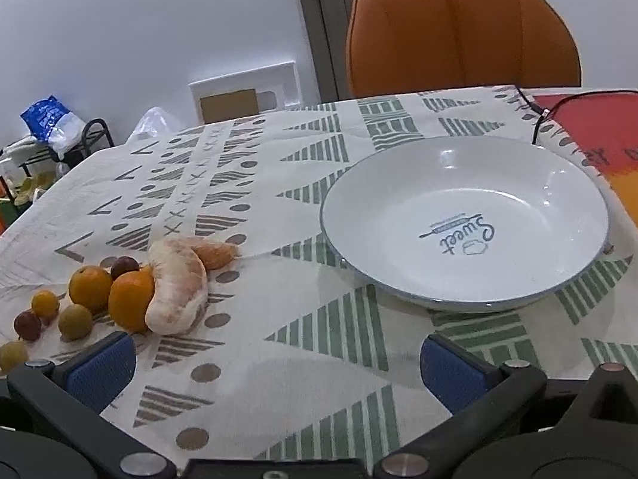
(1) Say the white plate located at (457, 224) is blown rightward. Does it drift toward the edge or the middle of the image?
Solution: the edge
(2) Should someone behind the camera, looking the same way, grab the peeled segment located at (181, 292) with their right or left hand to avoid reaching across their body?
Solution: left
(3) Right or left: which direction should I push the peeled segment to close its gap with the photo's centre line?
Solution: right
